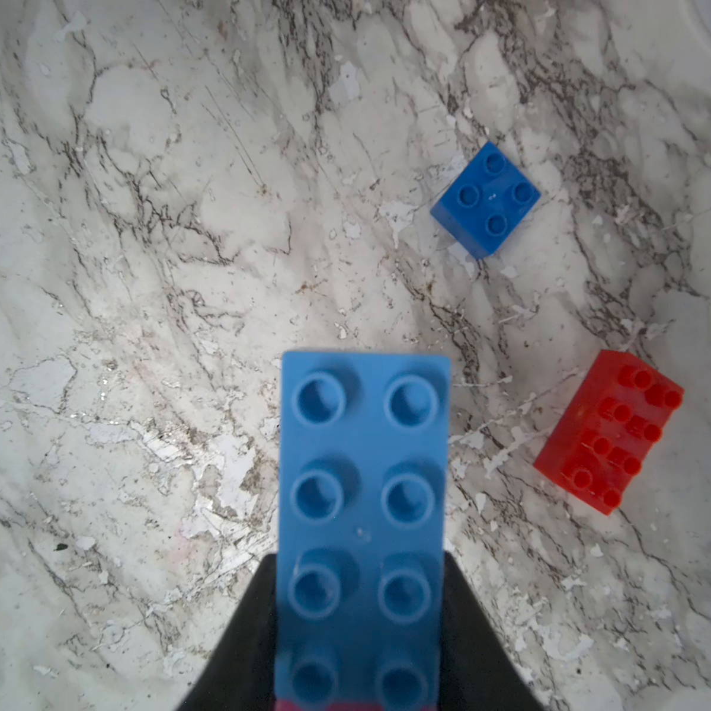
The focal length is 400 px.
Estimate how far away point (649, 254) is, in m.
0.191
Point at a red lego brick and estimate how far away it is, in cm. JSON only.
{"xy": [625, 401], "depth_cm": 17.7}
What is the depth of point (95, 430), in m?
0.190
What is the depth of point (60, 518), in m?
0.193
